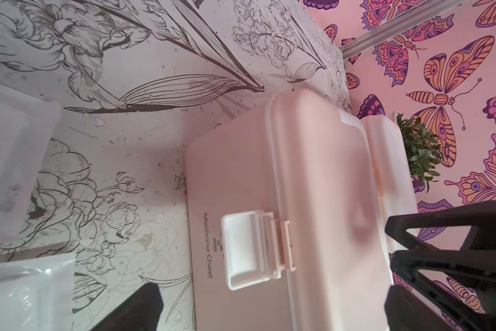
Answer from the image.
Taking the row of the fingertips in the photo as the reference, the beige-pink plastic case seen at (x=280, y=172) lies above it.
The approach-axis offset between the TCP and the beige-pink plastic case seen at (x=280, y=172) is 3 inches.
